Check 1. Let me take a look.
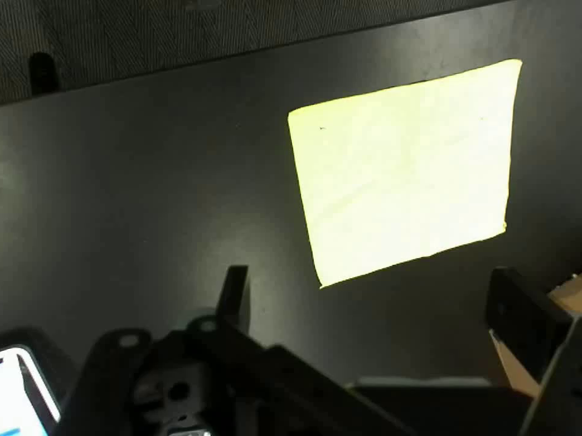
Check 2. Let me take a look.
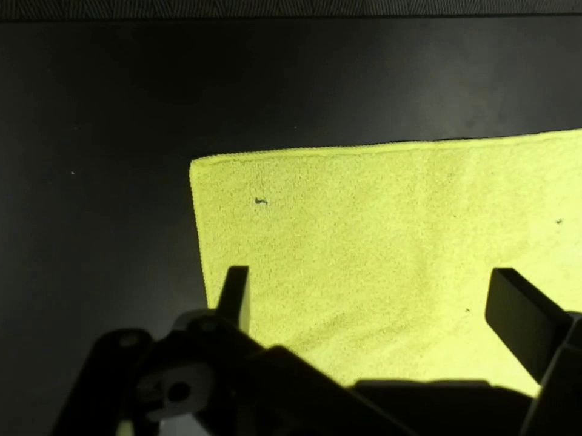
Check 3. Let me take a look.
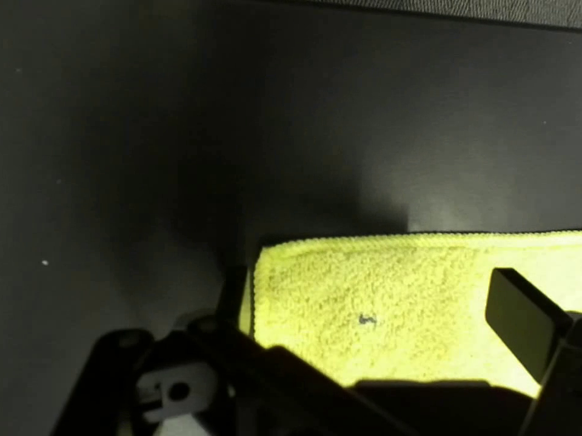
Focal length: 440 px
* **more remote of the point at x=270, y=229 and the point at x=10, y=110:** The point at x=270, y=229.
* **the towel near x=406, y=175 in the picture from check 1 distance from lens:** 27.9 inches.
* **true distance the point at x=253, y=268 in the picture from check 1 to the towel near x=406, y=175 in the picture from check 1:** 11.3 inches.
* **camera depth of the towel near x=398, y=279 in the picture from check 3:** 7.5 inches.
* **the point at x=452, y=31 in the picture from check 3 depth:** 6.6 inches.
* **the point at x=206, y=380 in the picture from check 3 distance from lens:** 4.4 inches.
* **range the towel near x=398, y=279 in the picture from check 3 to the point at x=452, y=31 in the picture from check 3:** 3.9 inches.
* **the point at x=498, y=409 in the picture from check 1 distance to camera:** 3.5 inches.
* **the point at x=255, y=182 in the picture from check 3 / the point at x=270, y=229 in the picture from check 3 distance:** 0.8 inches.
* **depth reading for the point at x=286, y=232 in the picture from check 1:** 27.5 inches.
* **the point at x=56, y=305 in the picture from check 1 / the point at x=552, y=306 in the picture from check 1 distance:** 26.7 inches.
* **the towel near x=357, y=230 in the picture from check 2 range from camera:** 13.6 inches.
